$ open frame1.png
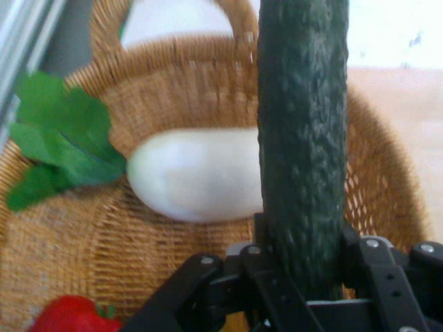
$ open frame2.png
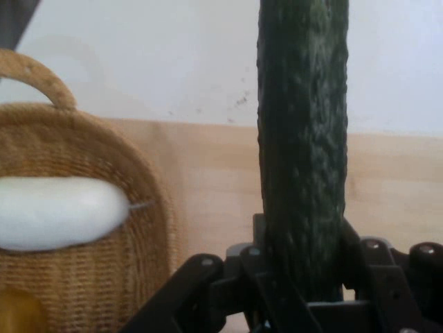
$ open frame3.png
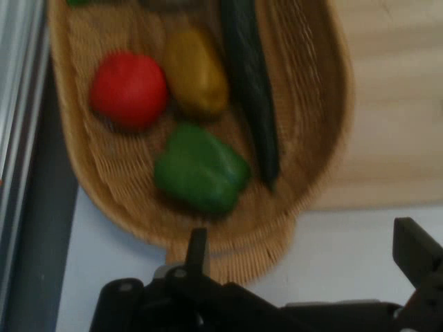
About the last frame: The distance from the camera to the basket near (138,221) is 40.3 cm.
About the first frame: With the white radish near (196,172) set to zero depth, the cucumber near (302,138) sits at -12.8 cm.
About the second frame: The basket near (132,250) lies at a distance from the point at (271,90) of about 26.2 cm.
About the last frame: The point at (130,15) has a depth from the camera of 46.1 cm.
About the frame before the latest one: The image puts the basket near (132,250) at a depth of 35.9 cm.
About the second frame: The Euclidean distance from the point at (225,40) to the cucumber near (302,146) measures 34.6 cm.
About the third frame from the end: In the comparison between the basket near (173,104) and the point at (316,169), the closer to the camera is the point at (316,169).
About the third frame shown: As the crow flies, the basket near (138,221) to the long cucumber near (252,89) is 16.5 cm.
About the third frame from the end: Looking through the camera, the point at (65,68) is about 36.6 cm away.
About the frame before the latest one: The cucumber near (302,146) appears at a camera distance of 13.3 cm.
